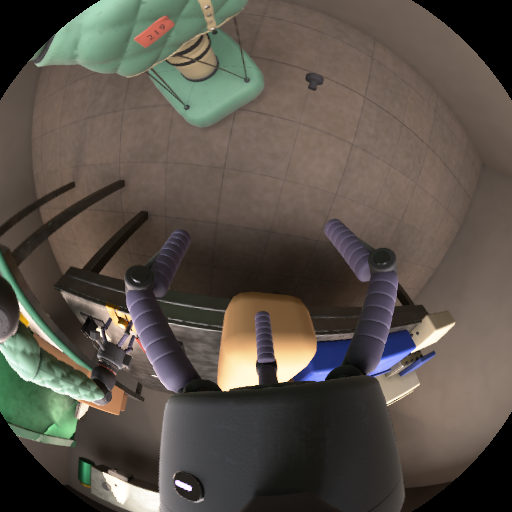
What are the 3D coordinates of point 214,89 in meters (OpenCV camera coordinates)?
(-0.182, -0.729, 0.537)

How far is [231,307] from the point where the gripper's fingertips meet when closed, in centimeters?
24.1

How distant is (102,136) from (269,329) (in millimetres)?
1437

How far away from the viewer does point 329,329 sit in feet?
1.817

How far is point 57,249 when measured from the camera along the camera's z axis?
1.127m

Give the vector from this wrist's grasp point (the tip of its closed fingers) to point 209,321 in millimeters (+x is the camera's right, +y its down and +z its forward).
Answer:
(-140, 186, 367)

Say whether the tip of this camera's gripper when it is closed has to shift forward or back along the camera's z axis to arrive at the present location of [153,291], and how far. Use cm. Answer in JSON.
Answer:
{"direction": "back", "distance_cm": 5.6}

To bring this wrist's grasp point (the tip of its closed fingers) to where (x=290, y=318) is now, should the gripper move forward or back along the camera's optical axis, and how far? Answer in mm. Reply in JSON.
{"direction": "forward", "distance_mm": 192}

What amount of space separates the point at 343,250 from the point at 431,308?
111.46 inches

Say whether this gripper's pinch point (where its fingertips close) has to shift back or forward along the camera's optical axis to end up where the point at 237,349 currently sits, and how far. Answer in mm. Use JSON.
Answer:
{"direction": "forward", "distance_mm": 141}

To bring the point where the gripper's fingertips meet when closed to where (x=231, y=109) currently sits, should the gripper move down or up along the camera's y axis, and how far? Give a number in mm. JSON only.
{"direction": "up", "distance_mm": 720}

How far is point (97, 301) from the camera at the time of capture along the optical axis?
0.415m

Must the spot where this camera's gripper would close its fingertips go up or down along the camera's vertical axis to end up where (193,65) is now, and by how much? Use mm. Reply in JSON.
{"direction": "up", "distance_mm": 675}

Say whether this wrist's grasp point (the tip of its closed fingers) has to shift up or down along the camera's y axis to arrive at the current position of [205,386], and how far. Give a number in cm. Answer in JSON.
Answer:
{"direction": "down", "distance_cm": 3.5}

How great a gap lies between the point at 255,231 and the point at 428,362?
280.3 centimetres

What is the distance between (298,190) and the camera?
1.039 m

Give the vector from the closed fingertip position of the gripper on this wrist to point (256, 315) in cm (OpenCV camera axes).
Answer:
(-0.2, 4.7, 2.7)

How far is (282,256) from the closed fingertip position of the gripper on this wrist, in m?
1.209

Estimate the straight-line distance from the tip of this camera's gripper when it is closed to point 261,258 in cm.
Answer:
119.5

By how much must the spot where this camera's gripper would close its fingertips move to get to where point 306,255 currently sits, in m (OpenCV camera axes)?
(0.379, -0.011, 1.199)
